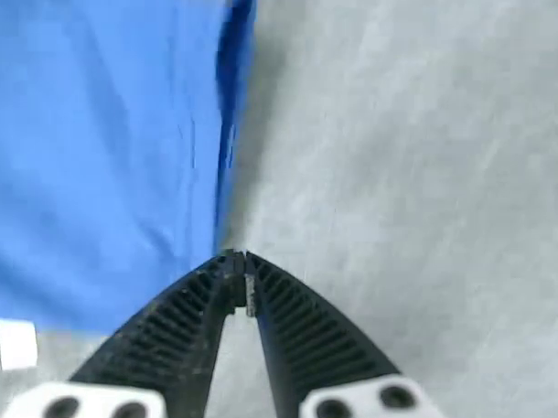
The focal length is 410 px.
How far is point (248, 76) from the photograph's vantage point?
0.177 m

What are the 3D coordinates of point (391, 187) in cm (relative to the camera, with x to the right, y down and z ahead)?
(5.4, -1.1, 20.2)

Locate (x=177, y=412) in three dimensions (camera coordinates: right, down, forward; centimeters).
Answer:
(-2.0, 3.9, 8.0)

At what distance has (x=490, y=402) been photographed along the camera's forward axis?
0.841 ft

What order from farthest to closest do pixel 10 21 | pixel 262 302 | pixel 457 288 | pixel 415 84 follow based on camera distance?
pixel 457 288 > pixel 415 84 > pixel 10 21 > pixel 262 302

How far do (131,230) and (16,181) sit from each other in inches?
2.05

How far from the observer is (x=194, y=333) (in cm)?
9.8

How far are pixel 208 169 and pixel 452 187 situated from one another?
120mm

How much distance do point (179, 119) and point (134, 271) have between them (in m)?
0.069

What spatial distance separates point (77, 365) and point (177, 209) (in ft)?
0.345

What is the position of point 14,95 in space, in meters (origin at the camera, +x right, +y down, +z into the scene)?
(-0.107, -0.046, 0.166)

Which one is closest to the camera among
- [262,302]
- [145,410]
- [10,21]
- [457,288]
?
[145,410]

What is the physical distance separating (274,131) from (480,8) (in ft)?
0.338

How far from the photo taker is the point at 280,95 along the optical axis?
0.182m

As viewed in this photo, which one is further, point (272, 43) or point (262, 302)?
point (272, 43)

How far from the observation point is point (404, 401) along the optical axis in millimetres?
79

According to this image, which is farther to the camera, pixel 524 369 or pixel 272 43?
pixel 524 369

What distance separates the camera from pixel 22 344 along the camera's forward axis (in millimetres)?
202

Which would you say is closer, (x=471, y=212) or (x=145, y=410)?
(x=145, y=410)

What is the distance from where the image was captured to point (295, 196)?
19.8 cm

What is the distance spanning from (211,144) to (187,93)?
22mm

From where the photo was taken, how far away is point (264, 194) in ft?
0.642

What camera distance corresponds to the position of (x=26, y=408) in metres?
0.072
